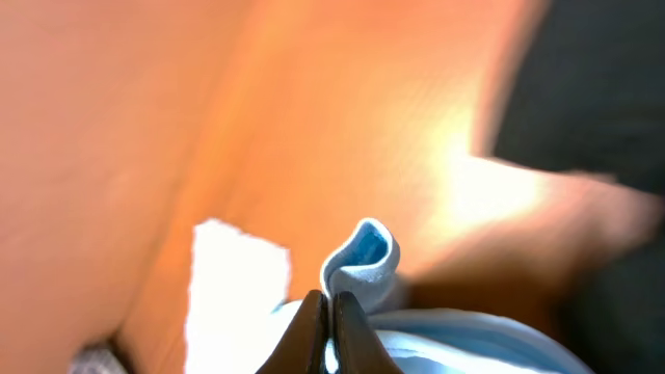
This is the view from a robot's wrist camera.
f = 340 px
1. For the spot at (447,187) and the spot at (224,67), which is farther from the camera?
The spot at (224,67)
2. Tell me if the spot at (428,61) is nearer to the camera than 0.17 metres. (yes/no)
No
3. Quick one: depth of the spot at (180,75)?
0.477 metres
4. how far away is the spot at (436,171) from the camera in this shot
0.318 metres
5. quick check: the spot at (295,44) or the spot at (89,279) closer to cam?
The spot at (295,44)
